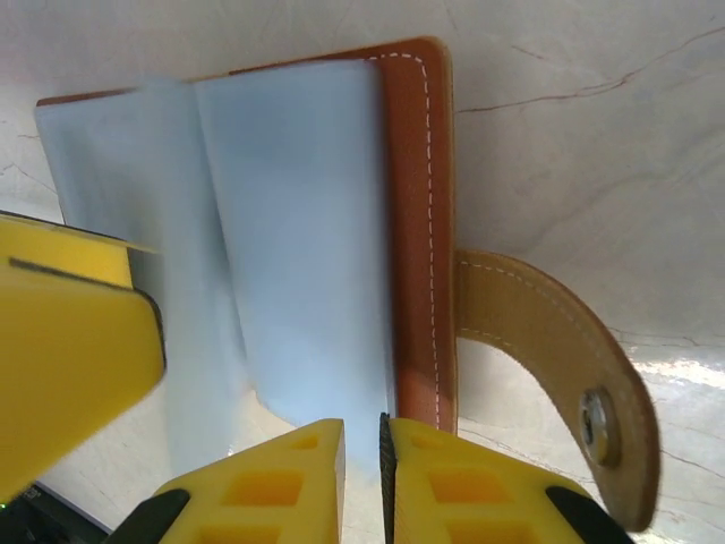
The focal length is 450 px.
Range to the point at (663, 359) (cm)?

around 9.6 cm

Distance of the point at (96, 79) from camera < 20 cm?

yes

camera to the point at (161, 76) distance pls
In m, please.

around 0.134 m

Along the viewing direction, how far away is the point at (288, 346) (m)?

around 0.133 m

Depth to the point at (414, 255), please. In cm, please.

around 10.7 cm

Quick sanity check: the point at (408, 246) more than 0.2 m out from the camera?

no

